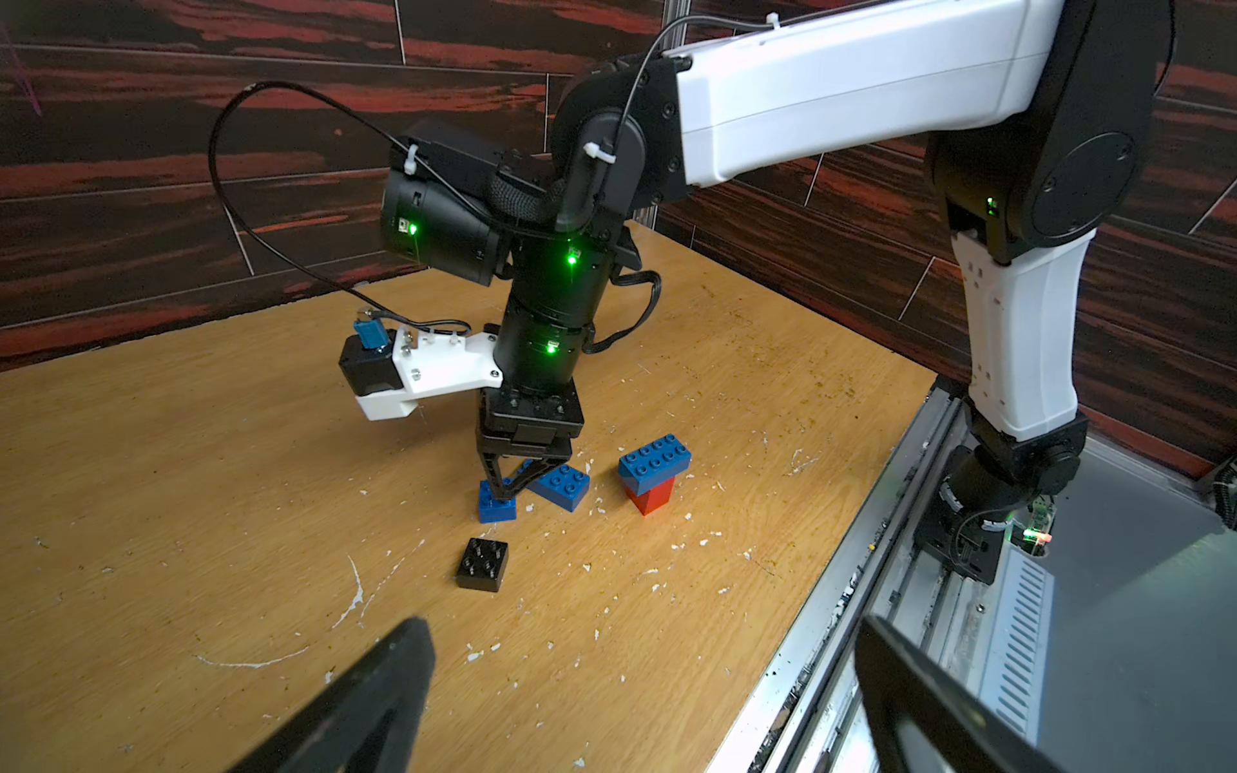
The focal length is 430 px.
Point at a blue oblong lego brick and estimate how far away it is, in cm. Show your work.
Pixel: (654, 462)
Edge pixels: (623, 480), (685, 446)
Size in the image = √((685 - 623)² + (480 - 446)²) = 71 px
True size ≈ 6.8 cm
Depth = focal length · true size / size in the image = 430 · 6.8 / 71 = 41.2 cm
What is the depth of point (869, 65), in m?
0.204
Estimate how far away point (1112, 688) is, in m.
0.359
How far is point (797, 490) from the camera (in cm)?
47.4
